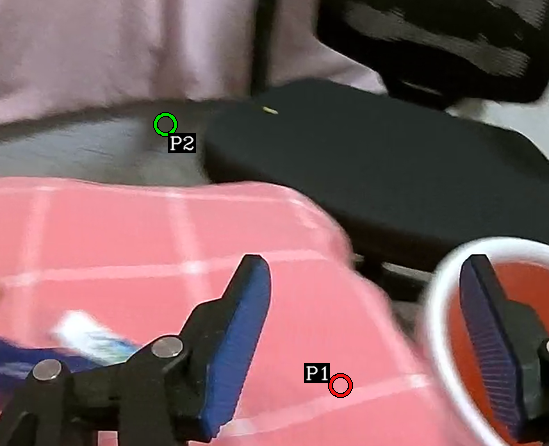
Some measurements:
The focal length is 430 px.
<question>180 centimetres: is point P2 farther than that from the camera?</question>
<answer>no</answer>
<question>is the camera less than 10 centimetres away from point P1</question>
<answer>no</answer>
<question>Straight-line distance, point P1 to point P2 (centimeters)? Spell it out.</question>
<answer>ninety-two centimetres</answer>
